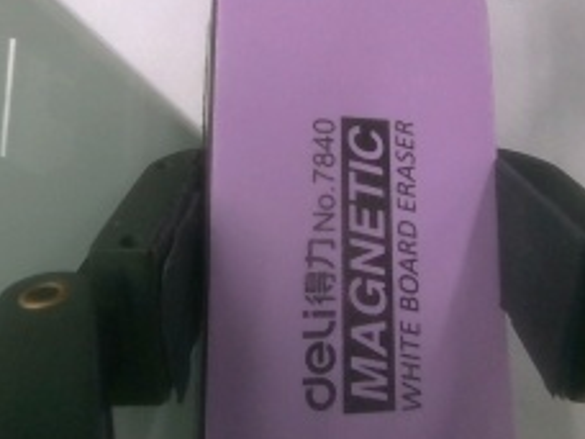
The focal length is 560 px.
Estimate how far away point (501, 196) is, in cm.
8.4
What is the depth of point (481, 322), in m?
0.082
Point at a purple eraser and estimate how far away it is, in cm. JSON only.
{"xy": [357, 350], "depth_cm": 7.8}
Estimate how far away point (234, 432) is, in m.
0.073
